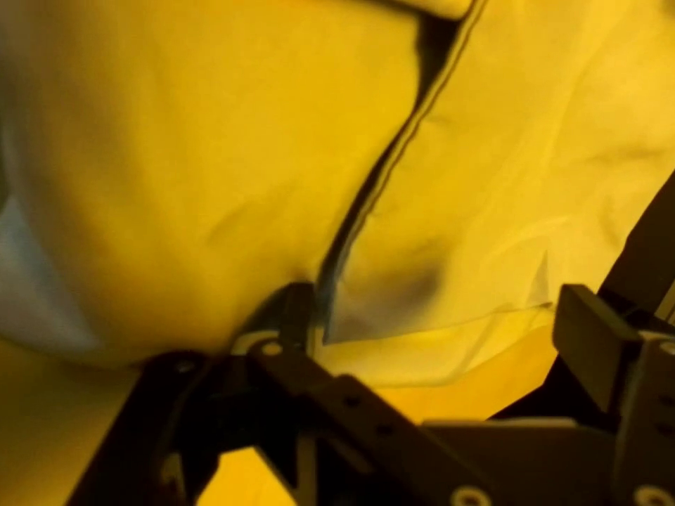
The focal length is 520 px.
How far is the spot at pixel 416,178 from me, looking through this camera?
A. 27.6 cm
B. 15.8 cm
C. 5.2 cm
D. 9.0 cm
B.

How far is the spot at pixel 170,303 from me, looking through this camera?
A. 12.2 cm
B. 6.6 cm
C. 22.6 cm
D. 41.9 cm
A.

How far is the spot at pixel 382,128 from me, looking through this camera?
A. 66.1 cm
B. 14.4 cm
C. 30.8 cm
B.

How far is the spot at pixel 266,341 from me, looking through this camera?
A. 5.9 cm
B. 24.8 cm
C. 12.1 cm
C.

